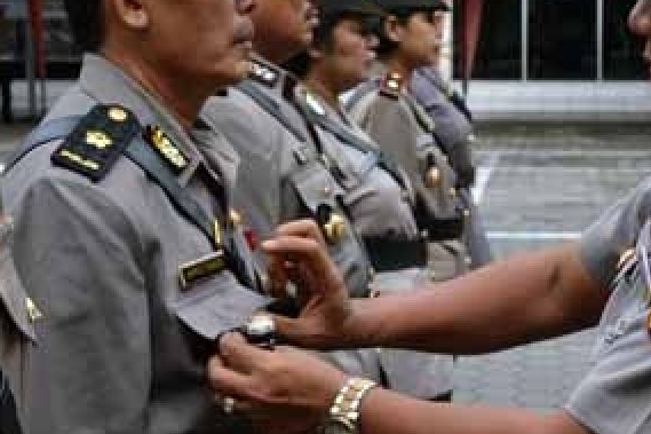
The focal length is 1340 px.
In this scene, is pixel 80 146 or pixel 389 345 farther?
pixel 389 345

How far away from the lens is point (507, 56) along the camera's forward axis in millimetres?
20206

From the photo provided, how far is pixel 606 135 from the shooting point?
696 inches

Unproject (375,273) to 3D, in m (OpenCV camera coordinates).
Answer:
(0.17, 0.19, 4.50)

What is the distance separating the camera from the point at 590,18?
19813 mm

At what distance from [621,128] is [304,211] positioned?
15.4 m

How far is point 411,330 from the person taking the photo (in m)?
2.77

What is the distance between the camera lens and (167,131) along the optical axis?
8.32ft

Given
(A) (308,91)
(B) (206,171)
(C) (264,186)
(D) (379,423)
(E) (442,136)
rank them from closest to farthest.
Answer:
(D) (379,423)
(B) (206,171)
(C) (264,186)
(A) (308,91)
(E) (442,136)

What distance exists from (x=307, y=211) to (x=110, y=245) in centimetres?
157

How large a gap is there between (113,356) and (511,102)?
1827 centimetres

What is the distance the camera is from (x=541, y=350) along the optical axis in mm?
6974

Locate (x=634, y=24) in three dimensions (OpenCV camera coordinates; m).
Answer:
(0.53, -0.33, 2.25)

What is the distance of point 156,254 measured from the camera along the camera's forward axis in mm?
2290

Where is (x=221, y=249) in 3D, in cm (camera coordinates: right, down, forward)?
(-19, 6, 246)

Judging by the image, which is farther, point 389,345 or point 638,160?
point 638,160

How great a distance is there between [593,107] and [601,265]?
17691mm

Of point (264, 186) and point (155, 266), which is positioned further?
point (264, 186)

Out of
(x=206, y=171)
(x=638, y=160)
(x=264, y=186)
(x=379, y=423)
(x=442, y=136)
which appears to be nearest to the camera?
(x=379, y=423)

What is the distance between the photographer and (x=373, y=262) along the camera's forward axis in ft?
14.8

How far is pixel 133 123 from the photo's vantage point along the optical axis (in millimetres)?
2444

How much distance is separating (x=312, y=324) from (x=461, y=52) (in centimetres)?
1733

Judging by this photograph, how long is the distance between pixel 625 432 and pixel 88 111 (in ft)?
3.82
